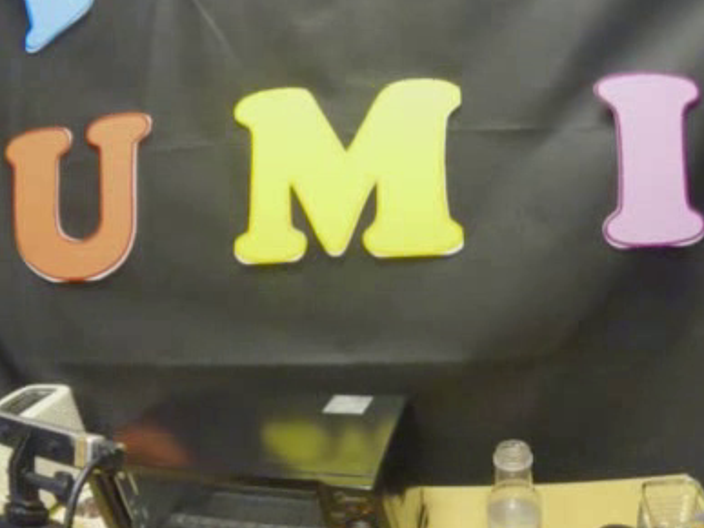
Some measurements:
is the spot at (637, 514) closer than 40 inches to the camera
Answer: Yes
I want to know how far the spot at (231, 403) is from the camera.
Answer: 726 millimeters
